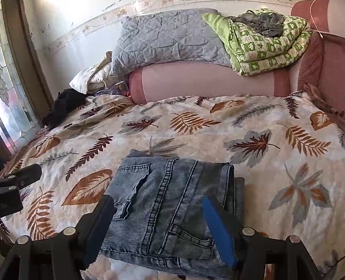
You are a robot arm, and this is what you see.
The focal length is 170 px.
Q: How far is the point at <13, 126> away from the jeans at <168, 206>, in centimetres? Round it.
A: About 132 centimetres.
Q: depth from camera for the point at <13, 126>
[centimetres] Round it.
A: About 84 centimetres from the camera.
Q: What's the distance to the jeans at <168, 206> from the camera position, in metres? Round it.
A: Roughly 0.25 metres from the viewpoint.
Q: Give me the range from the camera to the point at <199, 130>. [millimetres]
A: Looks like 505 millimetres.
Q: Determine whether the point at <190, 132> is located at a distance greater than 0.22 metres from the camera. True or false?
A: true
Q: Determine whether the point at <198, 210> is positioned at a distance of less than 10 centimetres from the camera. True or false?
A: false
